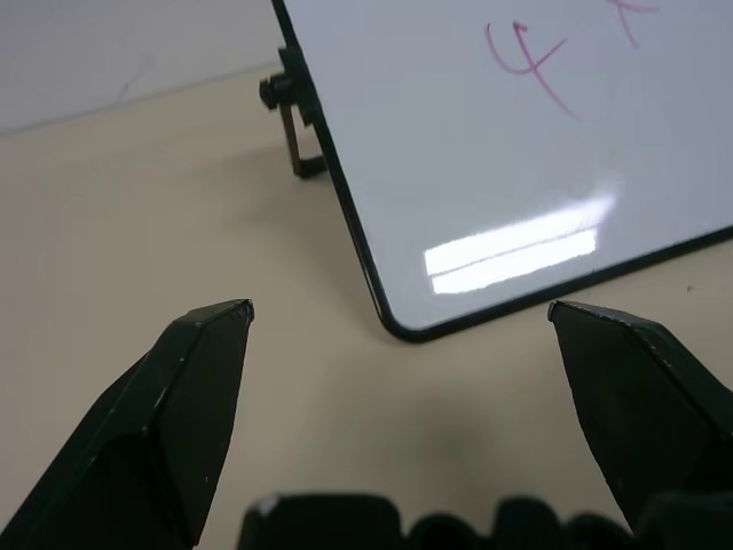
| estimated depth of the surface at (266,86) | 0.190 metres |
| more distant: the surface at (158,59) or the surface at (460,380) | the surface at (158,59) |
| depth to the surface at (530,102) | 0.178 metres |
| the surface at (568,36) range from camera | 0.185 metres |
